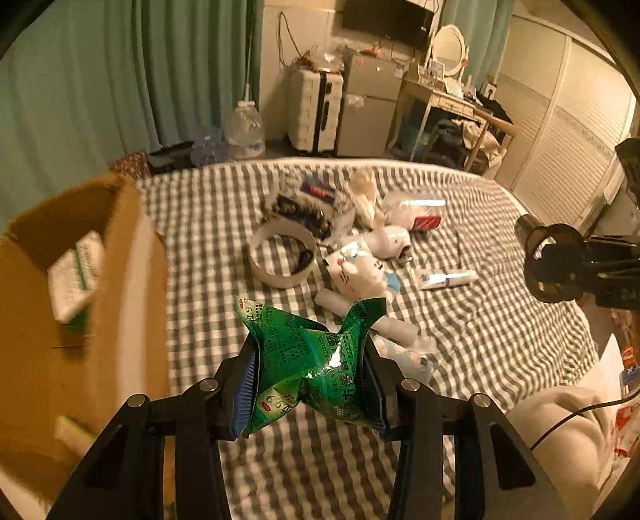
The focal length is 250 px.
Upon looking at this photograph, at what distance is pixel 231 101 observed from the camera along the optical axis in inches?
58.42

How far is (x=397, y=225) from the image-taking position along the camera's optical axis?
35.0 centimetres

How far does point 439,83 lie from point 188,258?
2.029 metres

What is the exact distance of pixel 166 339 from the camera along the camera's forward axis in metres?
0.208

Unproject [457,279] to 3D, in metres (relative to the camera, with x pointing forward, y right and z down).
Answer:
(0.320, 0.198, 0.026)

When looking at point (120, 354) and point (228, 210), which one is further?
point (228, 210)

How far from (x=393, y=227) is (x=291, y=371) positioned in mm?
273

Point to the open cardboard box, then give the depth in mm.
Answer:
[126,280], 140 mm

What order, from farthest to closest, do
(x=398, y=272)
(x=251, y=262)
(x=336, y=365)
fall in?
1. (x=398, y=272)
2. (x=251, y=262)
3. (x=336, y=365)

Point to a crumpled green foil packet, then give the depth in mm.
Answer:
(313, 354), 89 mm

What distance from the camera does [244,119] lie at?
46.68 inches

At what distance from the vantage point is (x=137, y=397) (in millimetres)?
57

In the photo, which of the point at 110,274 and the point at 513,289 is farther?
the point at 513,289

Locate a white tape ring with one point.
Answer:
[283, 256]

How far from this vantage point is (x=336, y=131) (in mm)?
1497

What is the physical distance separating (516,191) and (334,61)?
1.744 meters

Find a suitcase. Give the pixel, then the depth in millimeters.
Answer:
(315, 109), 1332 millimeters

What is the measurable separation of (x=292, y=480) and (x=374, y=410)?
0.172m

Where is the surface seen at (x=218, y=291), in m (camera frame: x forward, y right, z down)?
(0.267, -0.116, 0.035)

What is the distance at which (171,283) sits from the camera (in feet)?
0.861

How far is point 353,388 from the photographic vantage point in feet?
0.291
